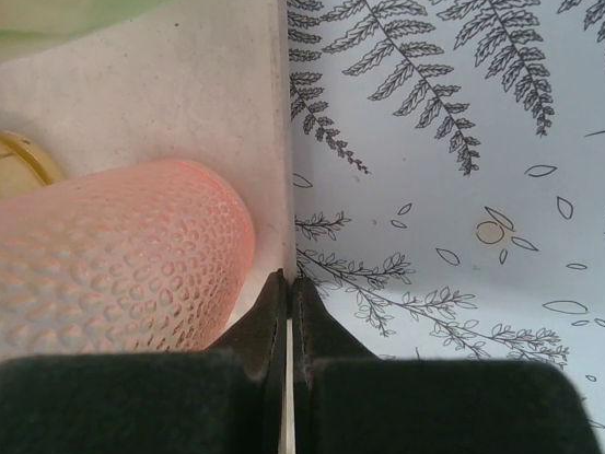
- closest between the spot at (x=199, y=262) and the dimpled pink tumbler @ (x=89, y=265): the dimpled pink tumbler @ (x=89, y=265)
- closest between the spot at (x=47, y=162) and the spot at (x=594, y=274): the spot at (x=594, y=274)
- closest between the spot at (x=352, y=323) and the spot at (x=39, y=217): the spot at (x=39, y=217)
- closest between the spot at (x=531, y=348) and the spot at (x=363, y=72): the spot at (x=363, y=72)
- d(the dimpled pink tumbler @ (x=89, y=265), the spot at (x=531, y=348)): 5.1 in
